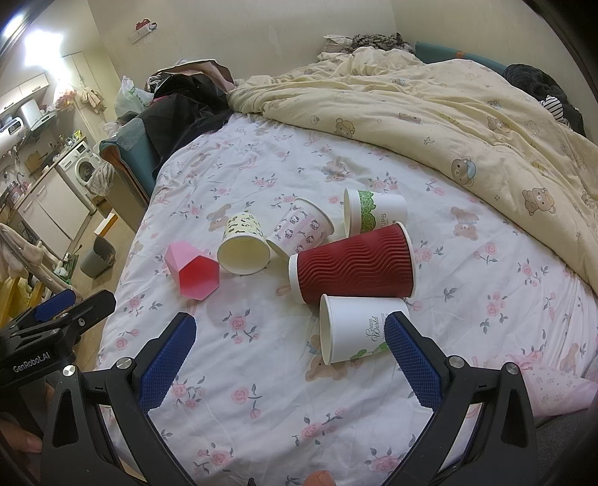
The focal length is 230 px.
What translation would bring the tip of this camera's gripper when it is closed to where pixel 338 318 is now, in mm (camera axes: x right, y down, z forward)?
(40, 22, 57)

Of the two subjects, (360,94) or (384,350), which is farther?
(360,94)

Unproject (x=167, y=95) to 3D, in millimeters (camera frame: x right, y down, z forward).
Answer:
(-632, -792, 865)

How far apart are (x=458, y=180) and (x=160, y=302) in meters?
0.534

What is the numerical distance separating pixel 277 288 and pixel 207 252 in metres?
0.144

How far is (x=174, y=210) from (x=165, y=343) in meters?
0.445

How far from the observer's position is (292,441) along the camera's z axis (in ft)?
0.523

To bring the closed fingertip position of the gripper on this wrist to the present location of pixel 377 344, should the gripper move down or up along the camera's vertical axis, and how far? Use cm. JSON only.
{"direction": "down", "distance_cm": 5.0}

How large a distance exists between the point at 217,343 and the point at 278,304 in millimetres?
94

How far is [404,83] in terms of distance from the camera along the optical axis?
0.572 metres

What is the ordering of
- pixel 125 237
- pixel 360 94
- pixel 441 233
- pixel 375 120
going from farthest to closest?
pixel 125 237 → pixel 360 94 → pixel 375 120 → pixel 441 233

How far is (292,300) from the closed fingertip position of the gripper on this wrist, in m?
0.158

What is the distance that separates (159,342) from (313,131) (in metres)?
0.601

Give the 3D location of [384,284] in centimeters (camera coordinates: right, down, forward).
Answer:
(9.3, 3.5, 21.1)

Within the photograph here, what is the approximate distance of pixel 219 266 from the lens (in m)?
0.311

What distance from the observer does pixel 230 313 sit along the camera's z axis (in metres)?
0.290

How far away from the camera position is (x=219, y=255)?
0.294 m

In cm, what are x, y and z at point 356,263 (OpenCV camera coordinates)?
(6.6, 1.4, 22.1)

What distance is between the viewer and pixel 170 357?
3.22 inches

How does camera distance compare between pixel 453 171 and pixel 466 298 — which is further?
pixel 453 171

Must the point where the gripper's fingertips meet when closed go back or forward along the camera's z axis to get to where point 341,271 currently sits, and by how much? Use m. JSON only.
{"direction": "forward", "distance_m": 0.096}

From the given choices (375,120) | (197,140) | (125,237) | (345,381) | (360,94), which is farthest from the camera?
(125,237)

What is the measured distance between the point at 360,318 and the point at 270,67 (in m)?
1.580

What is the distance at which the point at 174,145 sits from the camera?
71.6 cm

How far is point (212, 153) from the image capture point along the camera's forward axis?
23.08 inches

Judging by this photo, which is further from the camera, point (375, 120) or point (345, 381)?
point (375, 120)

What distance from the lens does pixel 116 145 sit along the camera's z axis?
42.8 cm
